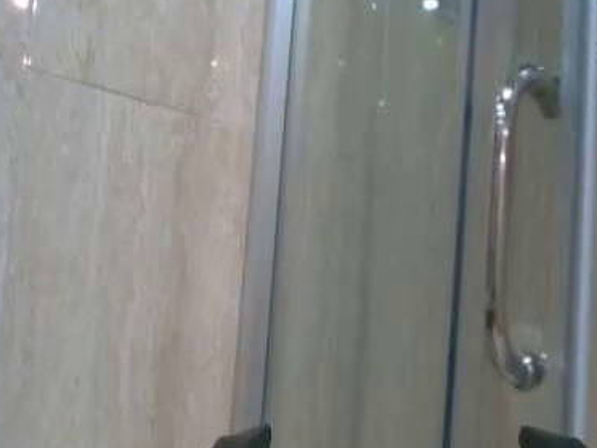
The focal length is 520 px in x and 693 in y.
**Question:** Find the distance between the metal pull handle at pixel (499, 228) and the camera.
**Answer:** Approximately 31.4 cm

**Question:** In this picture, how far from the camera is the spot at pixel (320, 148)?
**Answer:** Approximately 72.6 cm

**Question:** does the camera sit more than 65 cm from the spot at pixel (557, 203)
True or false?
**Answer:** False

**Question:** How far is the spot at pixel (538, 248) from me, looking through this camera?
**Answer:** Approximately 32.2 cm

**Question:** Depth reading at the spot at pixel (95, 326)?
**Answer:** Approximately 63.5 cm

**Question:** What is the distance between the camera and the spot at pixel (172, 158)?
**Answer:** Approximately 67.5 cm

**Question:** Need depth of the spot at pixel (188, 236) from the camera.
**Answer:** Approximately 67.8 cm

